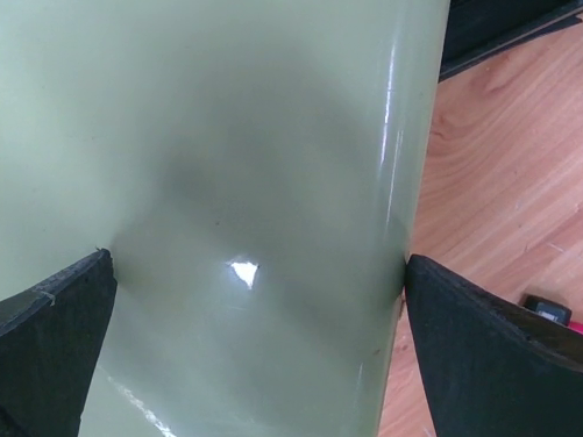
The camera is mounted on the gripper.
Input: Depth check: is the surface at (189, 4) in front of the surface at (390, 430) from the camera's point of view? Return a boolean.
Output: True
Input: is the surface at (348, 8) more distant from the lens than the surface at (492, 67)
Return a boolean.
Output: False
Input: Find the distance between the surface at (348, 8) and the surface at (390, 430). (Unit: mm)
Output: Straight line: 291mm.
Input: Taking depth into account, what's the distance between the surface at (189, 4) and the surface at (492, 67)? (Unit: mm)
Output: 214mm
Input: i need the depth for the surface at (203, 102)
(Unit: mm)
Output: 135mm.
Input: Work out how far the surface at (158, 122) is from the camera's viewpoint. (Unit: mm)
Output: Depth: 138mm.
